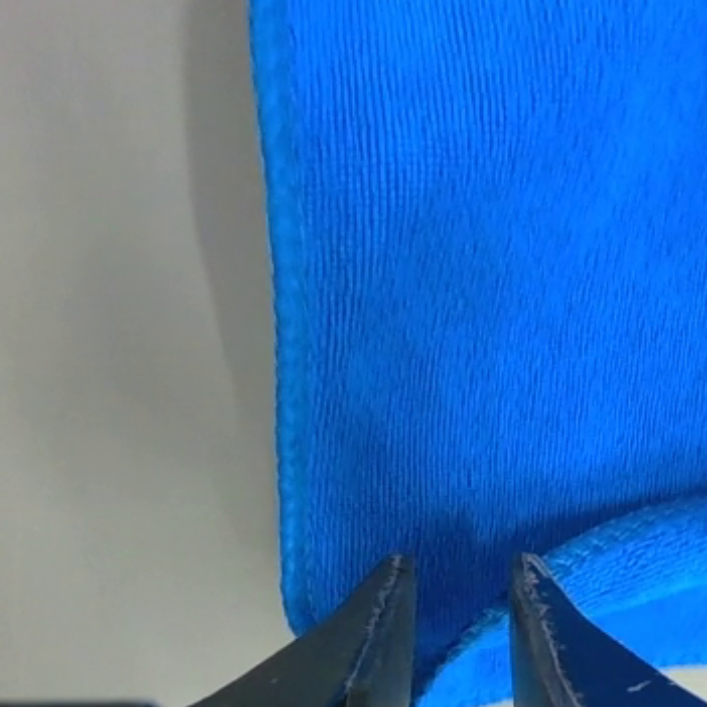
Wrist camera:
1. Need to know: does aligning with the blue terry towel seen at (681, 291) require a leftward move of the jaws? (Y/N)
N
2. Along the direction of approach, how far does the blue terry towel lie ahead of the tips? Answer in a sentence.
Looking down the gripper's axis, the fingertips are behind the blue terry towel by 2.0 inches.
